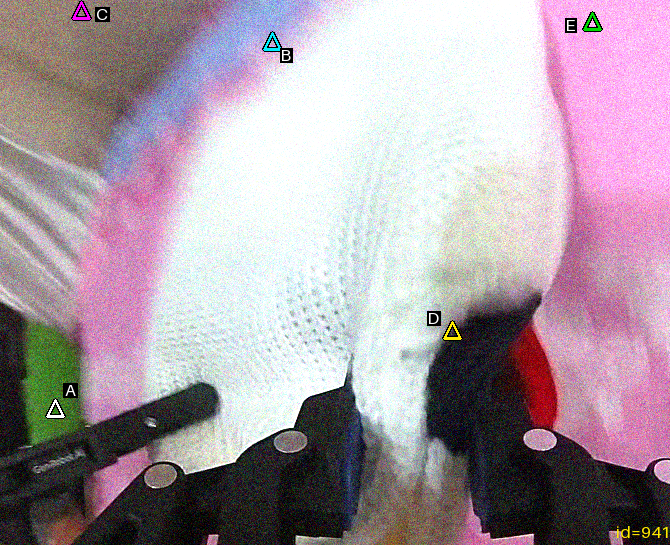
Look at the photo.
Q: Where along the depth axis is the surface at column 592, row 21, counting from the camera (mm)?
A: Maybe 156 millimeters.
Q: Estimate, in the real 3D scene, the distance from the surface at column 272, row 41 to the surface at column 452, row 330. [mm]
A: About 379 millimeters apart.
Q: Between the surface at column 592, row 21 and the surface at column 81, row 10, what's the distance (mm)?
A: Estimated: 755 millimeters.
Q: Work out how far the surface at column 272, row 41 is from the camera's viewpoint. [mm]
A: Roughly 382 millimeters from the viewpoint.
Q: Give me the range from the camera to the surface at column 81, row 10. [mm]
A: 547 millimeters, roughly.
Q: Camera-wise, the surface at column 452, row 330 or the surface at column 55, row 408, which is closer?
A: The surface at column 452, row 330 is closer to the camera.
